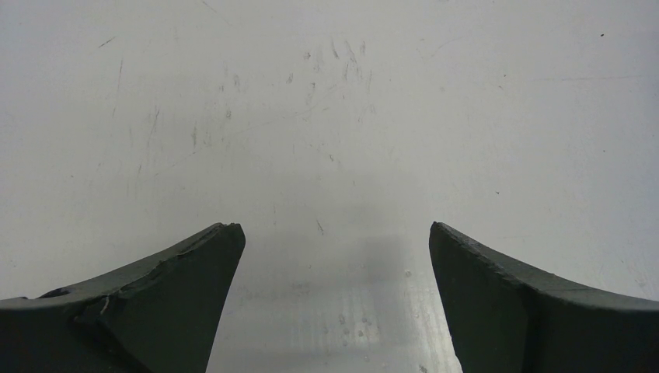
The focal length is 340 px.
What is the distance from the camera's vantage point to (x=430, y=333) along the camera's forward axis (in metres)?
0.195

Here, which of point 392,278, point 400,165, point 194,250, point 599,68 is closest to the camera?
point 194,250

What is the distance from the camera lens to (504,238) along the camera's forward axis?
0.213m

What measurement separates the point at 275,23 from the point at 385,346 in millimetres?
248

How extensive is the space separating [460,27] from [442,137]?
10.3 centimetres

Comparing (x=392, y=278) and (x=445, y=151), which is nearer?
(x=392, y=278)

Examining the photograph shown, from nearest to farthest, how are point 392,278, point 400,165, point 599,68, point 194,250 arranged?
1. point 194,250
2. point 392,278
3. point 400,165
4. point 599,68

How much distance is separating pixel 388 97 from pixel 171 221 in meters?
0.173

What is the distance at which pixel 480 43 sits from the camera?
26.5 centimetres

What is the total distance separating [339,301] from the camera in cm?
20.2

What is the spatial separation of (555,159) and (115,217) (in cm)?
29.8

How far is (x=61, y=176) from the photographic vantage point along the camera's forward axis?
22.6 centimetres

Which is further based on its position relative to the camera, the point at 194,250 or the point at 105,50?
the point at 105,50

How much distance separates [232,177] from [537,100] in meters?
0.227

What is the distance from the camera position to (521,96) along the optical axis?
0.249 meters

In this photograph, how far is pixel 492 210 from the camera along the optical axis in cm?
21.9

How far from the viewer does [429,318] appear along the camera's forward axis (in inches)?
7.80

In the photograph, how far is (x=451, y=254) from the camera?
123mm

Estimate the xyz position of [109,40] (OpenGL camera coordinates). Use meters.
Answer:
(-0.178, 0.117, -0.263)

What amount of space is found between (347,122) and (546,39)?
17.8cm

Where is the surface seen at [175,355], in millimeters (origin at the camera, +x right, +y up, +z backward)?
(-44, -46, -93)

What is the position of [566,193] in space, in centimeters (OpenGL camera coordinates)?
(15.5, -0.3, -22.3)

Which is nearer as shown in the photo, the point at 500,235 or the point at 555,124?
the point at 500,235
